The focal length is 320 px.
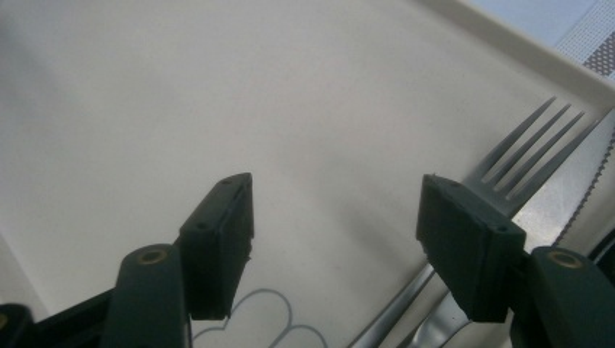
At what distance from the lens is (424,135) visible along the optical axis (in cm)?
14.9

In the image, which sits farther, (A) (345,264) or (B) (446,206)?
(A) (345,264)

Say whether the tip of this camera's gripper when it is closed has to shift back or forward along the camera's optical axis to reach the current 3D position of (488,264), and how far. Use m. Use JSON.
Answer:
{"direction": "back", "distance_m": 0.040}

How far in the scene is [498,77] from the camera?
148mm

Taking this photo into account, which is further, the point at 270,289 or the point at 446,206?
the point at 270,289

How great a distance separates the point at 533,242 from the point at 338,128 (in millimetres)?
96

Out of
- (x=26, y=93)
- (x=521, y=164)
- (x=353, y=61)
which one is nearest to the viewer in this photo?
(x=521, y=164)

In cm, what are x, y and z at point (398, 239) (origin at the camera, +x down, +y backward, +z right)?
(2.9, -14.1, 4.1)

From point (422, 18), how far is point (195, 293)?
165 mm

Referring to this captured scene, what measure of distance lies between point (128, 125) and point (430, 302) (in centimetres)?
18.4

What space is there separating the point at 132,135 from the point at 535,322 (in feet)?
0.641

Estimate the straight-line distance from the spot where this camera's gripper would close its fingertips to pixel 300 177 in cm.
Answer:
4.6

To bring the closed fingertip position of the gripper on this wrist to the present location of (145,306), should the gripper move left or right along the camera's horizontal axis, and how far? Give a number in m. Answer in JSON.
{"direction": "left", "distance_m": 0.037}

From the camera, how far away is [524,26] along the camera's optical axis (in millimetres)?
154

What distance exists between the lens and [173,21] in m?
0.193

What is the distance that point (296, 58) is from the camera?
0.562 feet

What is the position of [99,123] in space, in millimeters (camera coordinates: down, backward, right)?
(-31, -187, -124)

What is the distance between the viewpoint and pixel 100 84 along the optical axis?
19.4 cm

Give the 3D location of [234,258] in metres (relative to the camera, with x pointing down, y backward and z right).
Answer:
(0.021, -0.079, -0.018)

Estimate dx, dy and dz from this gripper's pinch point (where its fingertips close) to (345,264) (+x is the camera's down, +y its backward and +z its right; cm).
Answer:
(3.2, -3.0, 0.9)

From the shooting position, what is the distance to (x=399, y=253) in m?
0.139

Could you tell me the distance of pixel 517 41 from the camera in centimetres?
14.5

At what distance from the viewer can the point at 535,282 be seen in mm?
64

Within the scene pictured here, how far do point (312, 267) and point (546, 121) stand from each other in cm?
12.4

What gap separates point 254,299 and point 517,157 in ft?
0.443

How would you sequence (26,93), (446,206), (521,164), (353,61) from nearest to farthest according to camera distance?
(446,206) < (521,164) < (353,61) < (26,93)
